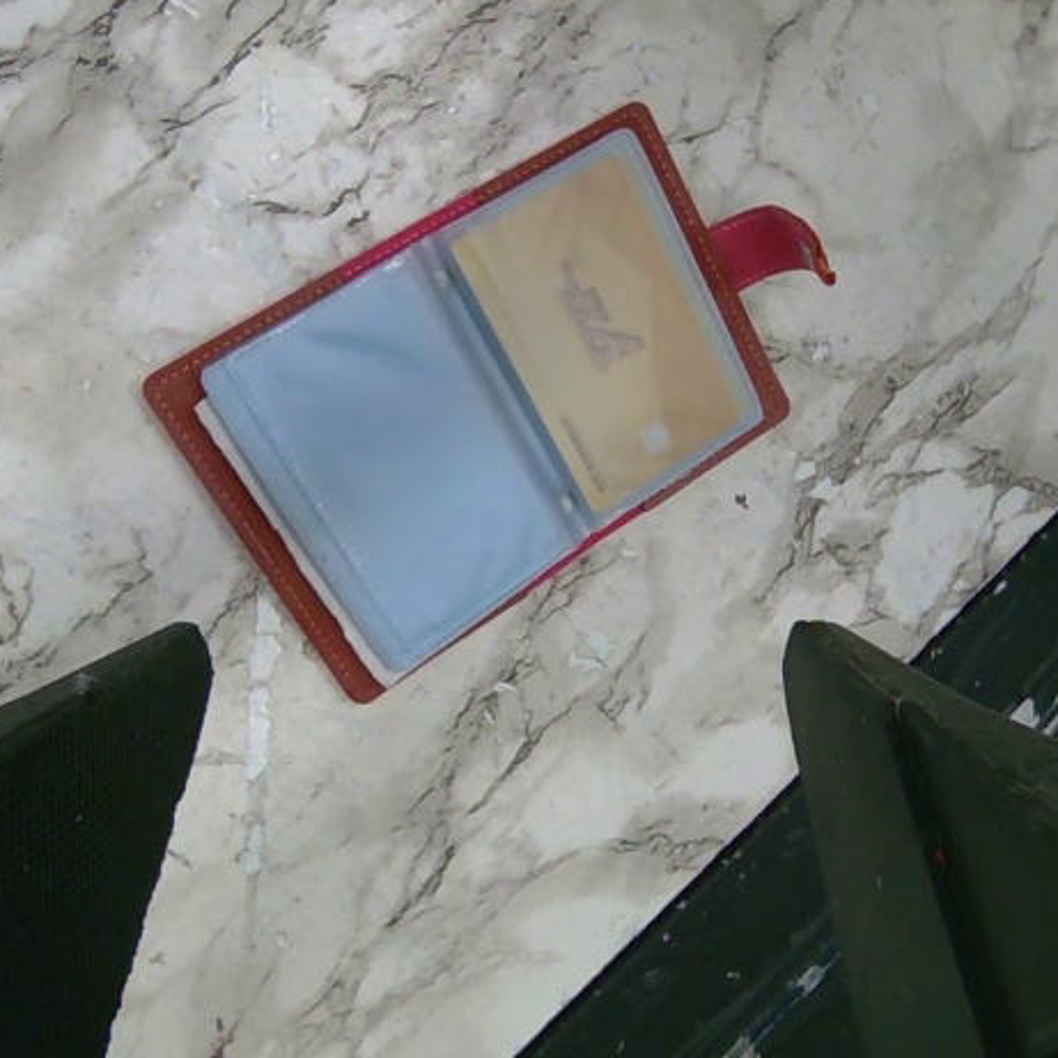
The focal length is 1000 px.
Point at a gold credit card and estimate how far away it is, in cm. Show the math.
Position in the image: (572, 276)
Opposite edges: (532, 193), (679, 465)
Apparent size = √((679 − 532)² + (465 − 193)²) = 309 px
True size ≈ 8.8 cm
Depth = focal length × true size / apparent size = 1000 × 8.8 / 309 = 28.5 cm
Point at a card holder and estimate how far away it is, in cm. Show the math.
Position in the image: (444, 416)
Opposite edges: (246, 547), (741, 214)
Apparent size = √((741 − 246)² + (547 − 214)²) = 597 px
True size ≈ 17.3 cm
Depth = focal length × true size / apparent size = 1000 × 17.3 / 597 = 29.0 cm
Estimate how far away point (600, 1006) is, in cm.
32.4
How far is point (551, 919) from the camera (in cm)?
31.2
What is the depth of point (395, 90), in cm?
26.0
